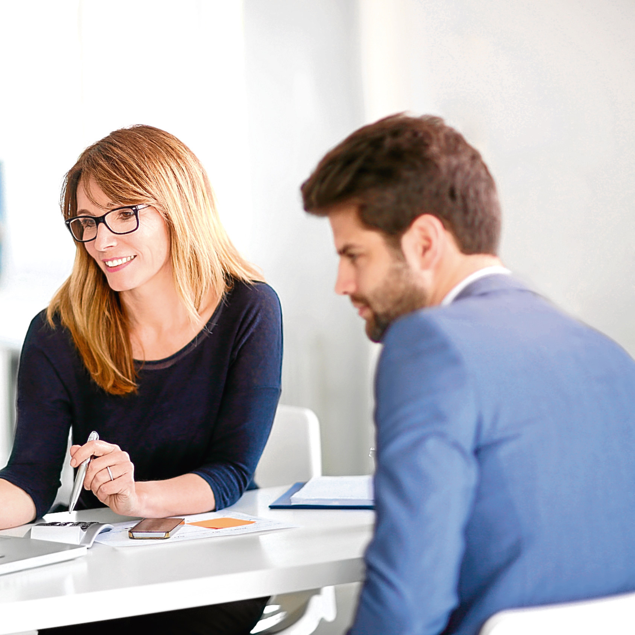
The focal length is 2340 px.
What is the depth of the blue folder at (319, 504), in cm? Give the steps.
Edge pixels: (268, 505), (374, 507)
True span: about 16.6 cm
Apparent span = sqrt((374 - 268)^2 + (507 - 505)^2) = 106 px
Depth = focal length * true span / apparent span = 2340 * 16.6 / 106 = 366.5 cm
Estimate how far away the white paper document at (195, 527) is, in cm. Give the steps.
Edge pixels: (97, 542), (280, 521)
True span: about 27.5 cm
Apparent span = sqrt((280 - 97)^2 + (542 - 521)^2) = 184 px
Depth = focal length * true span / apparent span = 2340 * 27.5 / 184 = 349.7 cm
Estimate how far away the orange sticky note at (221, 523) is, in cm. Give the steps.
Edge pixels: (188, 524), (254, 521)
True span: about 10.2 cm
Apparent span = sqrt((254 - 188)^2 + (524 - 521)^2) = 66 px
Depth = focal length * true span / apparent span = 2340 * 10.2 / 66 = 361.6 cm
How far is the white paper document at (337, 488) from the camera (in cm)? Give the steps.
Edge pixels: (291, 495), (373, 495)
True span: about 13.2 cm
Apparent span = 373 - 291 = 82 px
Depth = focal length * true span / apparent span = 2340 * 13.2 / 82 = 376.7 cm
